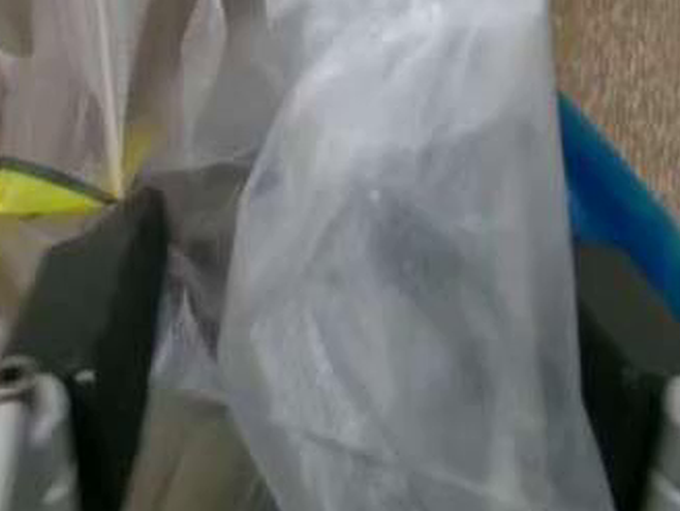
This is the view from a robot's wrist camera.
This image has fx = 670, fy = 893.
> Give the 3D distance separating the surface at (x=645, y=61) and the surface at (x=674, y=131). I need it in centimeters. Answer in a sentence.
Taking depth into account, the surface at (x=645, y=61) and the surface at (x=674, y=131) are 2.7 cm apart.
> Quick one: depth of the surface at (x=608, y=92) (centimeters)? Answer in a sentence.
In camera coordinates, the surface at (x=608, y=92) has a depth of 32.7 cm.
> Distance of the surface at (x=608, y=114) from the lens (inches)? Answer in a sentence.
Measured from the camera, the surface at (x=608, y=114) is 12.8 in away.
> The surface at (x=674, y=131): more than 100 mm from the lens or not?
yes
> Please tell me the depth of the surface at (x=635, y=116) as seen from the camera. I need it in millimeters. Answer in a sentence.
From where the picture was taken, the surface at (x=635, y=116) is about 323 mm away.
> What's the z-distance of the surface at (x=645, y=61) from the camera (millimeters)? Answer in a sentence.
The surface at (x=645, y=61) sits 325 mm from the camera.
